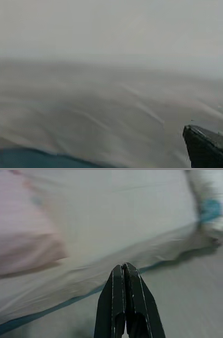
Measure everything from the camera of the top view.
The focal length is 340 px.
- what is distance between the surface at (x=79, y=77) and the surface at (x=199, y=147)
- 26.4cm.
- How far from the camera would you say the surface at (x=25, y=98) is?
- 38.1cm.
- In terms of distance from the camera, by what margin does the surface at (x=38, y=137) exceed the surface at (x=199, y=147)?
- 33.2cm.
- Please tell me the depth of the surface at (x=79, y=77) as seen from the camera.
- 36.1cm.
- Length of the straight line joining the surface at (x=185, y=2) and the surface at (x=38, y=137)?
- 25.5cm.
